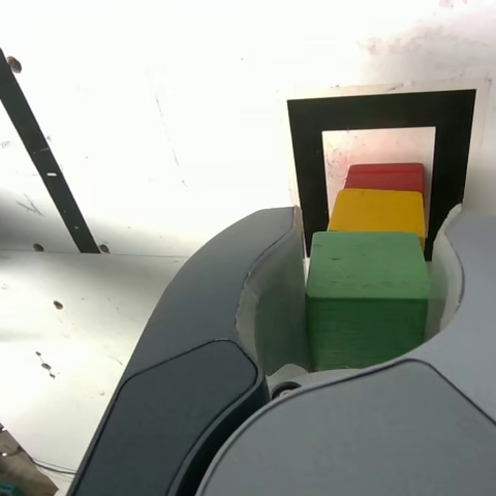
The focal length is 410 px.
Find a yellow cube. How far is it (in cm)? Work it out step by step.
Pixel: (363, 211)
Opposite edges: (335, 204), (424, 221)
Span in pixels = sqrt((424 - 335)**2 + (221 - 204)**2) = 91 px
Real span ~ 4.1 cm
Depth = focal length * real span / span in pixels = 410 * 4.1 / 91 = 18.5 cm
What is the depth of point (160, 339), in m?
0.08
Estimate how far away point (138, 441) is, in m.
0.06
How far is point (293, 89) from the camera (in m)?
0.22
